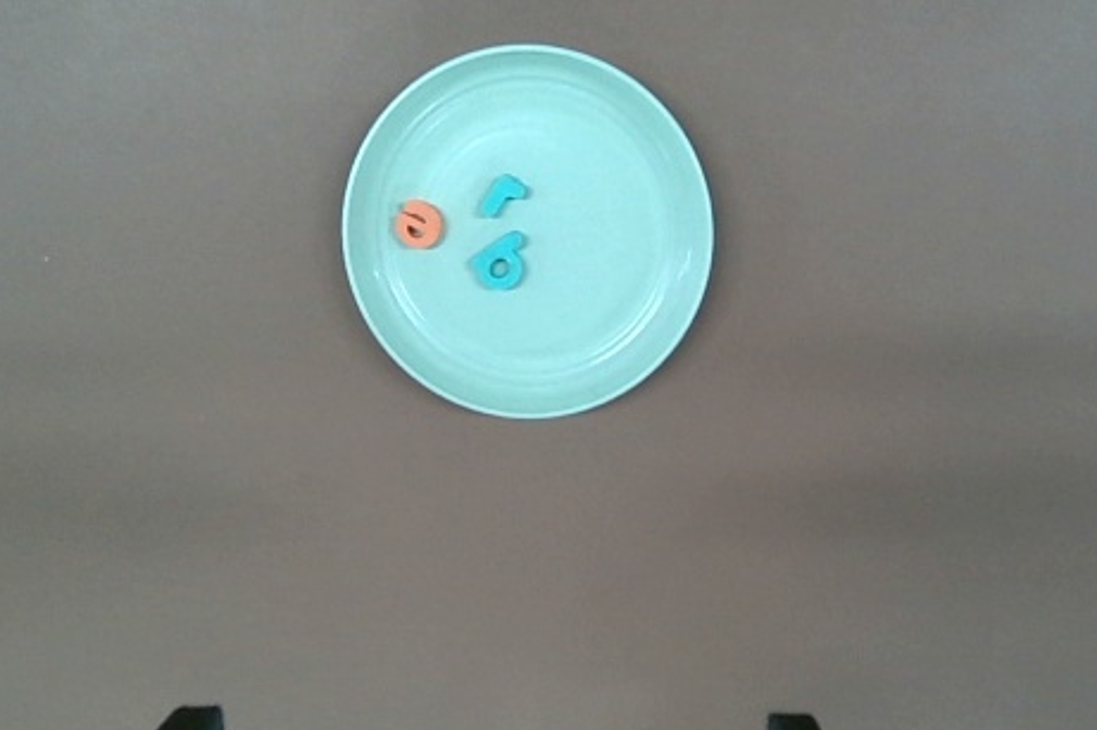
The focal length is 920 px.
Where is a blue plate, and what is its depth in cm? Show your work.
Location: (610, 253)
Endpoints: (528, 46), (528, 417)
Span in the image = 417 - 46 = 371 px
True span ≈ 19.9 cm
Depth = focal length * true span / span in the image = 920 * 19.9 / 371 = 49.3 cm
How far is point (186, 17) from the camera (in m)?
0.491
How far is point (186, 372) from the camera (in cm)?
54.4
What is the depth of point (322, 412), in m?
0.549
